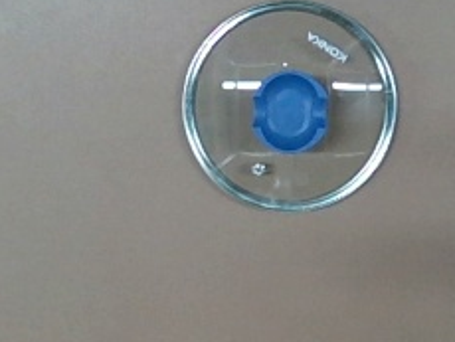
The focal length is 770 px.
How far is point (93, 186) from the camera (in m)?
0.643
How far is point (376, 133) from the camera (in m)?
0.627
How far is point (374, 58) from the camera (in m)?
0.616
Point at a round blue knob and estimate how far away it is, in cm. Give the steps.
Pixel: (291, 99)
Edges: (290, 72), (290, 153)
Size in the image = 153 - 72 = 81 px
Actual size ≈ 6.0 cm
Distance from the camera = focal length · actual size / size in the image = 770 · 6.0 / 81 = 57.0 cm
